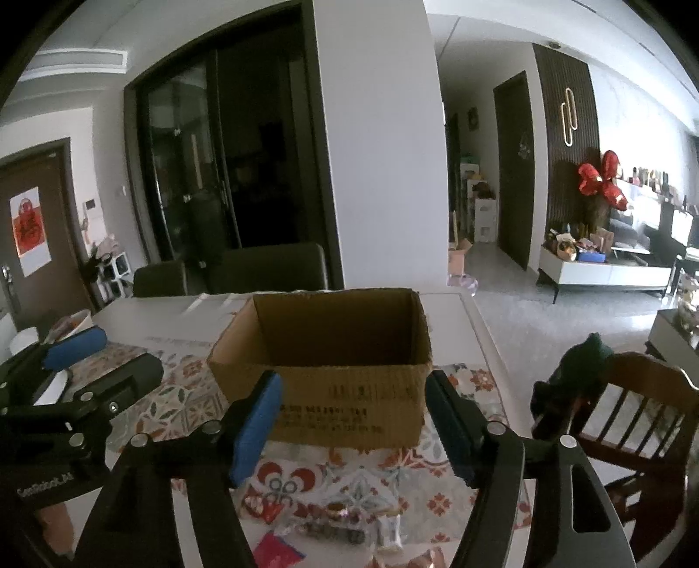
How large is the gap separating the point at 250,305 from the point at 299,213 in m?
1.32

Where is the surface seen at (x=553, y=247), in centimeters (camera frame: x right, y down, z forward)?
(163.2, -43.7, 172.8)

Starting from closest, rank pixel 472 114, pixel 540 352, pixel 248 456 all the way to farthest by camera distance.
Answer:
pixel 248 456 < pixel 540 352 < pixel 472 114

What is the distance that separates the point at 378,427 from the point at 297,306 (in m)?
0.19

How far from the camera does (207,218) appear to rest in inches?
61.63

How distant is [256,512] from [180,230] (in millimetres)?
1979

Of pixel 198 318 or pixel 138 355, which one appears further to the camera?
pixel 198 318

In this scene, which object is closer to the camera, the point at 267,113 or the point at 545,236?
the point at 267,113

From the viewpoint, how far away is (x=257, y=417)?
8.9 cm

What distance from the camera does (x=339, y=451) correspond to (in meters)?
0.30

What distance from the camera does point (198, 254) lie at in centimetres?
170.5

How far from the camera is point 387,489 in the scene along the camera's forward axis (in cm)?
24.8

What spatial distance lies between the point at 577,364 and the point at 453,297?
0.34 m

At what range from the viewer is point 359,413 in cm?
25.8

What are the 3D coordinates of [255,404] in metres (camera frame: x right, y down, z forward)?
(-0.037, 0.039, 0.092)

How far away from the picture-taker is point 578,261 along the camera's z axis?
155.2cm

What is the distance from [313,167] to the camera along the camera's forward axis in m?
1.35
